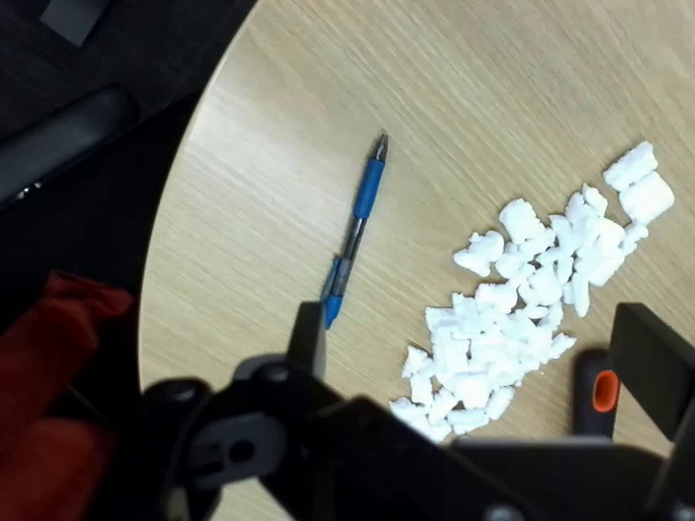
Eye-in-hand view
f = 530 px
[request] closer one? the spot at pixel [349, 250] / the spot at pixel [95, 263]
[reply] spot at pixel [349, 250]
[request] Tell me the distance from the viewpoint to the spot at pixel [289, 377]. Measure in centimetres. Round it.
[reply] 11
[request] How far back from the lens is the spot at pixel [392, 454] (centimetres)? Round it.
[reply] 8
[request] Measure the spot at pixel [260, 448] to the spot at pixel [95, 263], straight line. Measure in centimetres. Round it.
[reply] 55
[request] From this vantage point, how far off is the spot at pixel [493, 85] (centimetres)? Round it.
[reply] 35
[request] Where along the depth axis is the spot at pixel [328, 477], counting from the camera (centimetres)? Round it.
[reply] 10
